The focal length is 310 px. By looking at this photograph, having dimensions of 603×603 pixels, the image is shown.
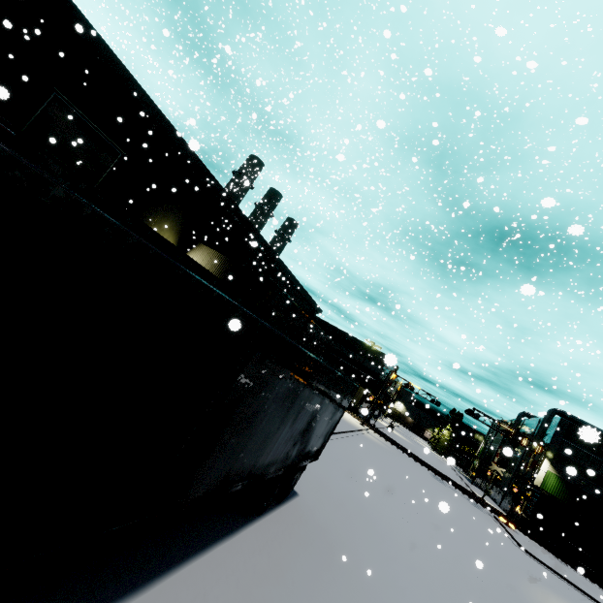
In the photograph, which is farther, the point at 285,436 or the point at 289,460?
the point at 289,460

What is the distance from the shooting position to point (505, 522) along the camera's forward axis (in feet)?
105

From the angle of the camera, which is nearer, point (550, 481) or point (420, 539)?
point (420, 539)

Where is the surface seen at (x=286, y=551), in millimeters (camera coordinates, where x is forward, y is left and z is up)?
(6945, 340, -5571)

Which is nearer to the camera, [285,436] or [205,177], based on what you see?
[285,436]

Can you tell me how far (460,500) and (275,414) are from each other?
34.9 metres

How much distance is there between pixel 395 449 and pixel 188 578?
39.1 m

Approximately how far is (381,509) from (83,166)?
2218 cm

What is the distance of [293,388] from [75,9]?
17909 mm

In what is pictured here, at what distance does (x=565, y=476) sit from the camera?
39835 millimetres

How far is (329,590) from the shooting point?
6.53m

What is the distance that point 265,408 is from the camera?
5058 millimetres

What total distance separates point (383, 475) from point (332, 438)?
3.96m

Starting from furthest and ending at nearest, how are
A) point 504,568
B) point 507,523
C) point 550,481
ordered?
point 550,481 → point 507,523 → point 504,568

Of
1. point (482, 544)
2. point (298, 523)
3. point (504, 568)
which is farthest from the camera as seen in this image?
point (482, 544)

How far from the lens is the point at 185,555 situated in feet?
17.1

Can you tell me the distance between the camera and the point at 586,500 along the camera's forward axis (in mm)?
38496

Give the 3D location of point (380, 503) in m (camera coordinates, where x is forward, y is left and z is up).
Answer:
(14.33, -3.63, -9.32)

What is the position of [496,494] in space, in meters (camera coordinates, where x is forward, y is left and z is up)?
(50.50, -31.75, -31.45)

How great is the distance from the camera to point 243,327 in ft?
11.7

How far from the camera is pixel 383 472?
21260 millimetres

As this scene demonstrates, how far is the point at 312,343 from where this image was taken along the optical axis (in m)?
29.8

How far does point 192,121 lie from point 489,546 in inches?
1070
